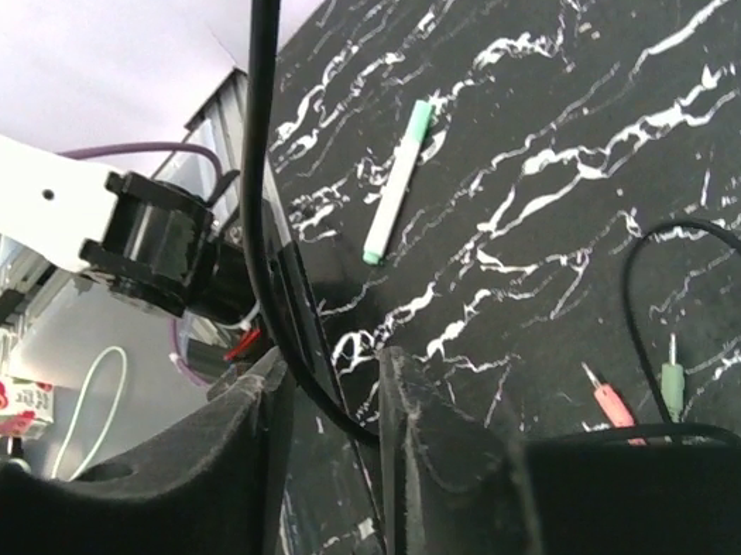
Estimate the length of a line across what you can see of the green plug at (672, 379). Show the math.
Real size ~ 3.9 cm
Edge pixels: (672, 333), (672, 420)
Size in pixels = 420 - 333 = 87 px
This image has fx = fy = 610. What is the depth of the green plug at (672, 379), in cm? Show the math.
Depth = focal length * real size / size in pixels = 610 * 3.9 / 87 = 27.3 cm
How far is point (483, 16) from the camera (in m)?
0.44
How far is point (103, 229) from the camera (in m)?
0.38
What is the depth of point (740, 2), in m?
0.31
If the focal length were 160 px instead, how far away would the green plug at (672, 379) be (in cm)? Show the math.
Depth = focal length * real size / size in pixels = 160 * 3.9 / 87 = 7.2 cm
